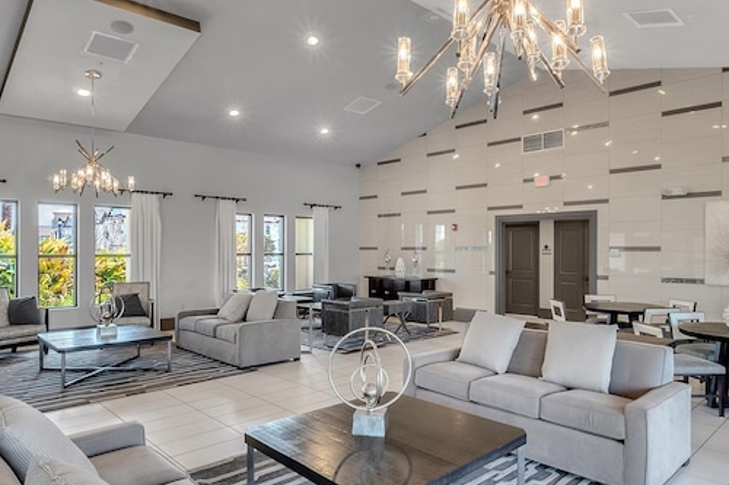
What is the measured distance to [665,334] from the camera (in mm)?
4666

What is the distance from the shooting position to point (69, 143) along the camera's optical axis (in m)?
7.96

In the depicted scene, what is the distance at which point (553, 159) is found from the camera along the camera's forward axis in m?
8.23

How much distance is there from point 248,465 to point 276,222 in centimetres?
795

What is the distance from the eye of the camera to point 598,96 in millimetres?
7648

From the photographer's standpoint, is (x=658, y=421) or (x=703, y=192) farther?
(x=703, y=192)

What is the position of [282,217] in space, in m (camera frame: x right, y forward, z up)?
(-1.70, 10.45, 0.51)

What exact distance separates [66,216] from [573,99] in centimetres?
835

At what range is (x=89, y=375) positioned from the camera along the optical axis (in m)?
5.57

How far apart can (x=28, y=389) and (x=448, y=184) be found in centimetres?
746

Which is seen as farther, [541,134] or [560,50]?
[541,134]

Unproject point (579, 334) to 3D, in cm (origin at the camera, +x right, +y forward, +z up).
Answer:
(154, 338, -66)

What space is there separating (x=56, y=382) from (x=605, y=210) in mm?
7676

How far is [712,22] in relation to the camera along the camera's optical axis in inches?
174

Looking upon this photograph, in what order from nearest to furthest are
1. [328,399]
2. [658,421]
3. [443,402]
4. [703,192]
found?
[658,421]
[443,402]
[328,399]
[703,192]

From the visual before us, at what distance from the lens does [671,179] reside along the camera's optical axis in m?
6.79

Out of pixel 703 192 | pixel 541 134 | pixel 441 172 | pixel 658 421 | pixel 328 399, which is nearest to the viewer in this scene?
pixel 658 421

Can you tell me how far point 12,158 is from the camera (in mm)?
7516

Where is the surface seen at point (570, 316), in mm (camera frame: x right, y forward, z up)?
(3631, 8303, -1306)

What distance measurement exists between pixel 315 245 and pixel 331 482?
884 cm

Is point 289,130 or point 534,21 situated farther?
point 289,130

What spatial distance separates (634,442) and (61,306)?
817 cm

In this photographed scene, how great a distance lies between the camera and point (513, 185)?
28.9 feet
